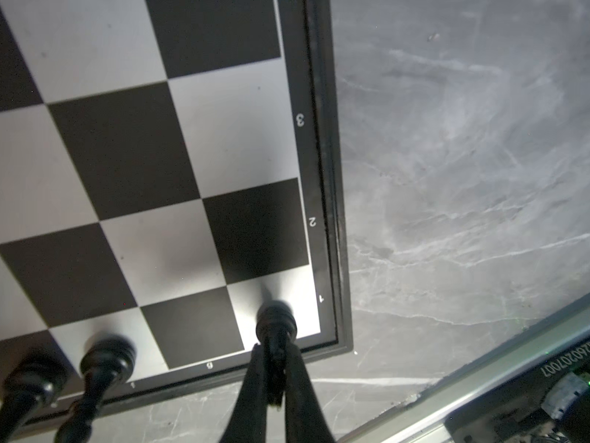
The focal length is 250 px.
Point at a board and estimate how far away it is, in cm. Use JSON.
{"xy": [136, 180], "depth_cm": 8.3}
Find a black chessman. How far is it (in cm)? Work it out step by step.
Position in the image: (33, 385)
Edges: (3, 382), (32, 415)
Apparent size = sqrt((32 - 3)^2 + (415 - 382)^2) = 44 px
Actual size ≈ 1.7 cm
Distance from the camera = focal length * actual size / apparent size = 250 * 1.7 / 44 = 9.7 cm
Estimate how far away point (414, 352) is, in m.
0.162
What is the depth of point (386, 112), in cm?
10.7
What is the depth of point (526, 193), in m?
0.131
